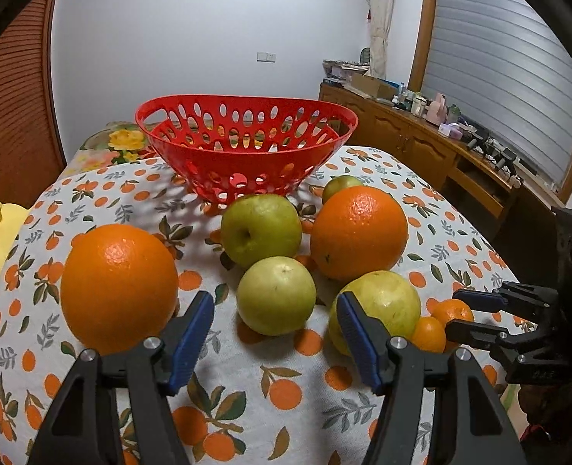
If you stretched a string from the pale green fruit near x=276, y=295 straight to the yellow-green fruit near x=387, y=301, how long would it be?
6.2 centimetres

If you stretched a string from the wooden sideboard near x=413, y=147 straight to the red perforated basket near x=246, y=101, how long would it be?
131.2 centimetres

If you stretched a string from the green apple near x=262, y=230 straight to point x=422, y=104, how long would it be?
179.2 centimetres

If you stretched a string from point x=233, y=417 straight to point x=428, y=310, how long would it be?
18.4 centimetres

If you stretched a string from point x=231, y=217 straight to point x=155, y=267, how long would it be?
6.6 centimetres

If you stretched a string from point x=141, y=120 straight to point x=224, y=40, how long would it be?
195.1 centimetres

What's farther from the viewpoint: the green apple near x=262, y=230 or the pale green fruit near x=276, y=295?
The green apple

